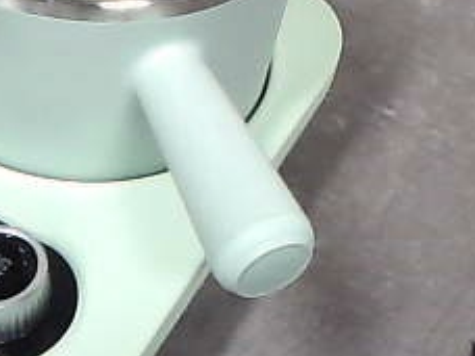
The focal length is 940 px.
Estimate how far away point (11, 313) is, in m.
0.290
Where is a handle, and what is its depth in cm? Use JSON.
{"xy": [255, 234], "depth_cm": 26.0}
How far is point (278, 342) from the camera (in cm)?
37.7
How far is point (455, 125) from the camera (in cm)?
47.4
